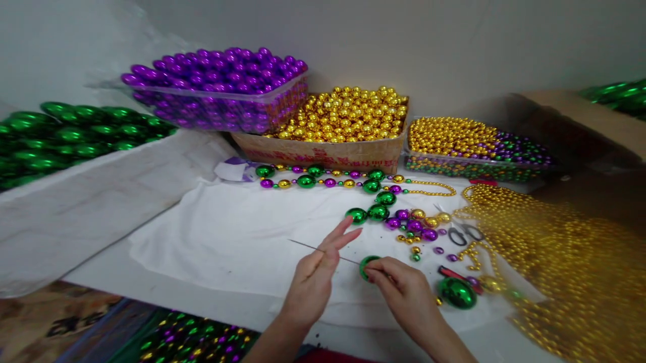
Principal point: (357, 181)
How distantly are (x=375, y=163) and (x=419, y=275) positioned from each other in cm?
37.3

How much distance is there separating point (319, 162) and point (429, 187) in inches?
14.74

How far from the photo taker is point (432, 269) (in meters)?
0.341

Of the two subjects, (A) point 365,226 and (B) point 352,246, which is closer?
(B) point 352,246

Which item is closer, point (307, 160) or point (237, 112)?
point (237, 112)

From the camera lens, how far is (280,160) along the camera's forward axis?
569 millimetres

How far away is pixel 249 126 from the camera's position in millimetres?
417

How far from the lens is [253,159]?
23.88 inches

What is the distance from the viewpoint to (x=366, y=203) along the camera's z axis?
46.8 cm

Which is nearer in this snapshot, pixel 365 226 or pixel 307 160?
pixel 365 226

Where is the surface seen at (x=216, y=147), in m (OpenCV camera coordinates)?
(-0.461, -0.149, 0.531)

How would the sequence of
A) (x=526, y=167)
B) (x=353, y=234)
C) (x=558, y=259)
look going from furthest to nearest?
(x=526, y=167), (x=558, y=259), (x=353, y=234)

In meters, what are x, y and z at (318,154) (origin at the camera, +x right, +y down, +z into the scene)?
(-0.110, -0.103, 0.466)

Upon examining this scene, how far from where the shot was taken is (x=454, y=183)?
0.530m

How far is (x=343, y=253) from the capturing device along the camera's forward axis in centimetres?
37.0

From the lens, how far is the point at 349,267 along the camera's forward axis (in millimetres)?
342

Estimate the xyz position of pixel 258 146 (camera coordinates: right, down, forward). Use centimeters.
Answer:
(-30.6, -14.6, 50.2)

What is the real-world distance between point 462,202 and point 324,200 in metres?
0.406

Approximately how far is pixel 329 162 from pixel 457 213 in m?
0.417

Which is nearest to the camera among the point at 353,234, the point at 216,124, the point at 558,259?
the point at 353,234

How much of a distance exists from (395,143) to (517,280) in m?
0.439

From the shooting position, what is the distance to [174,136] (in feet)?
1.419

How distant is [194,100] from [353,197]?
1.561ft
